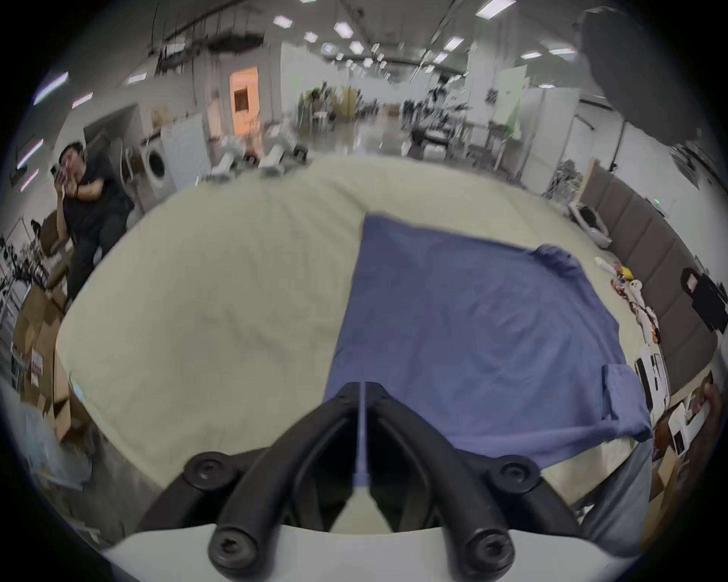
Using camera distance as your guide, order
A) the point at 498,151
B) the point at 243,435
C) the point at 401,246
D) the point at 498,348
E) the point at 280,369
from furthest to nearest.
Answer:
the point at 498,151
the point at 401,246
the point at 498,348
the point at 280,369
the point at 243,435

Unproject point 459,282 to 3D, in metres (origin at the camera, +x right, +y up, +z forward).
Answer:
(0.157, 0.016, 0.332)

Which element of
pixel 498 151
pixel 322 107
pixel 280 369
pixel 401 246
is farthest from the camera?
pixel 322 107

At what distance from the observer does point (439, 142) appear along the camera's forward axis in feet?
9.982

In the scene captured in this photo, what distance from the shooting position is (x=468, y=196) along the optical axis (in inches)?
23.92

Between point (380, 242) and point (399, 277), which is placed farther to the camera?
point (380, 242)

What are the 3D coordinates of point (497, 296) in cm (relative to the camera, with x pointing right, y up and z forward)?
(22.5, -0.7, 31.9)

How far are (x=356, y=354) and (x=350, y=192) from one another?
1.476 feet

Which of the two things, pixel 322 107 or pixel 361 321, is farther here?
pixel 322 107

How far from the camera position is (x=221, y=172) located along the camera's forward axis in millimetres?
609

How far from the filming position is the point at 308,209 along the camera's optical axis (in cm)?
45.8

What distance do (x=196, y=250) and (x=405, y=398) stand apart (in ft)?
1.505

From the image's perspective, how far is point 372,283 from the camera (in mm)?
312

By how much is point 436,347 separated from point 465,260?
201mm

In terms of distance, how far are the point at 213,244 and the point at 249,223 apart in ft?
0.300

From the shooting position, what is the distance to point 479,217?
0.512m

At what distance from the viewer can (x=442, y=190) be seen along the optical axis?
611mm

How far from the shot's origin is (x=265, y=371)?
21.6 cm

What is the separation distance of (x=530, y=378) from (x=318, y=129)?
5.898 metres

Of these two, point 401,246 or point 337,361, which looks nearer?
point 337,361

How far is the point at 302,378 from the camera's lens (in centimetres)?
21.6

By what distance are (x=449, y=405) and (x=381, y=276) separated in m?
0.203

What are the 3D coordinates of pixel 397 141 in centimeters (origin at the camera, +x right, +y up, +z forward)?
(65.5, 298.0, 354.3)
